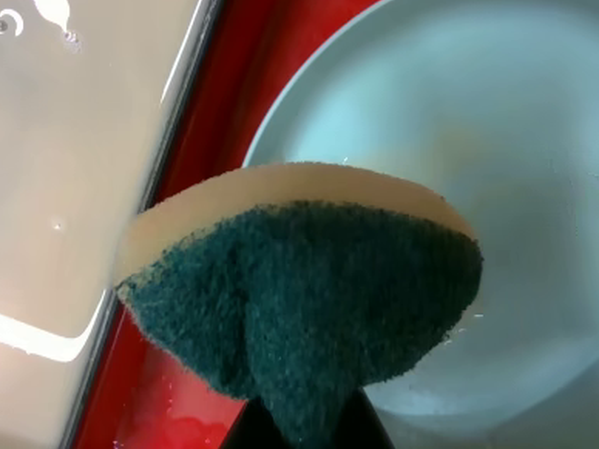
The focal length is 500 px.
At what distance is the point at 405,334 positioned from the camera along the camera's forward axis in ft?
0.271

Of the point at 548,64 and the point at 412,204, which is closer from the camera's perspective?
the point at 412,204

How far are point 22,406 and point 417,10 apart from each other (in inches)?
7.73

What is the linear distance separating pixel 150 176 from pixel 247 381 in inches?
4.13

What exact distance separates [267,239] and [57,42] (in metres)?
0.122

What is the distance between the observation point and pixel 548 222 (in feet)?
0.599

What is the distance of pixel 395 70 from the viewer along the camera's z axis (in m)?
0.165

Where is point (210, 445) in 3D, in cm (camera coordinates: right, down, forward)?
(-3.5, 8.8, 20.0)

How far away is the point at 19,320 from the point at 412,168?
14.8 centimetres

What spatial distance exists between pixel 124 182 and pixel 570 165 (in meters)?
0.156

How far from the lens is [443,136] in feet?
0.564

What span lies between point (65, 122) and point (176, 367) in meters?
0.095

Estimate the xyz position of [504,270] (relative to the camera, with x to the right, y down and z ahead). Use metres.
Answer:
(0.077, 0.017, 0.186)

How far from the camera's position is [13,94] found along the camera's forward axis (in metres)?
0.159

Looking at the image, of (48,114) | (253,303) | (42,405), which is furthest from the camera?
(42,405)

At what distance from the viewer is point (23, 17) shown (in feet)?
0.502

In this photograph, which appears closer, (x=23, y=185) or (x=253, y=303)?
(x=253, y=303)

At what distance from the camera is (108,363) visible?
18.4cm

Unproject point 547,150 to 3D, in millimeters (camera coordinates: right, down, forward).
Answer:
(88, -26, 175)

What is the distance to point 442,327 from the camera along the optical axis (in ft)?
0.278

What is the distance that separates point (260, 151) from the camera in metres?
0.162

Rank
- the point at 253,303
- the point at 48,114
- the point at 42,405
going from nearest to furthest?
1. the point at 253,303
2. the point at 48,114
3. the point at 42,405

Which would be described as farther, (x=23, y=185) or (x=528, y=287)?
(x=528, y=287)
